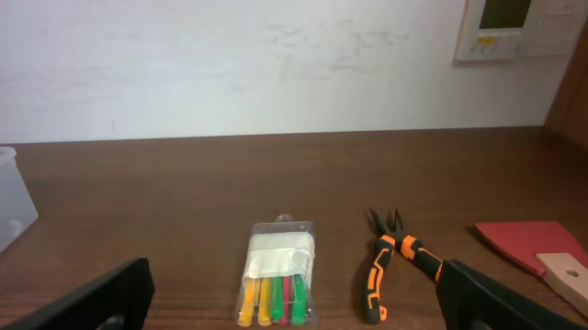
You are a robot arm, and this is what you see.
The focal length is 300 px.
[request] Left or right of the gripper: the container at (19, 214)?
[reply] left
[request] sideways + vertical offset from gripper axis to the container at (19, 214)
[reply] left: 33.9 centimetres / down: 13.9 centimetres
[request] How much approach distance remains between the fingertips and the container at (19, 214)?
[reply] 23.3 centimetres
